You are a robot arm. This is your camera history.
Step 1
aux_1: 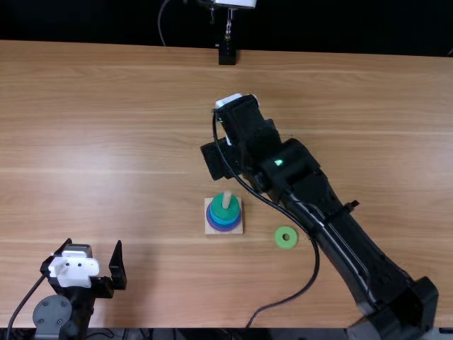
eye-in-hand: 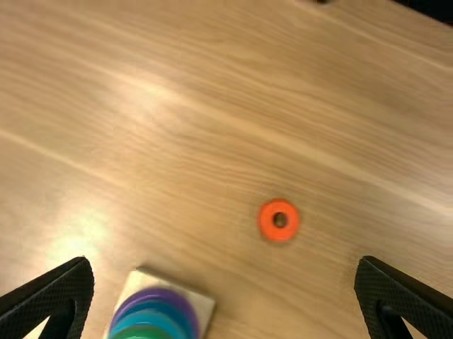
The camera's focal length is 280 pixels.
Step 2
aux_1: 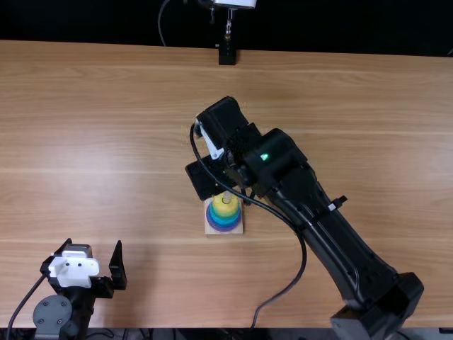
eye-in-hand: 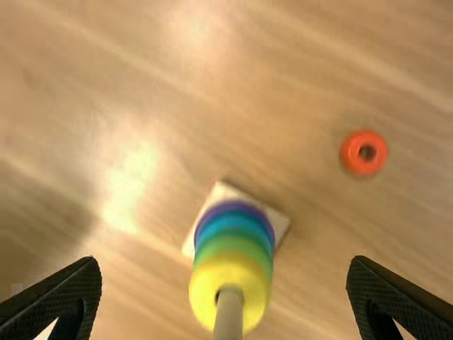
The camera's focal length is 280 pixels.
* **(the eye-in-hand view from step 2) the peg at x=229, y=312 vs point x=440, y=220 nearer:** the peg at x=229, y=312
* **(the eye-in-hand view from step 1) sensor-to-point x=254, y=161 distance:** 30.2 centimeters
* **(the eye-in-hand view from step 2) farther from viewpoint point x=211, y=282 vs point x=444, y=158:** point x=444, y=158
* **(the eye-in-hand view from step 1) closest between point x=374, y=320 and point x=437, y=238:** point x=374, y=320
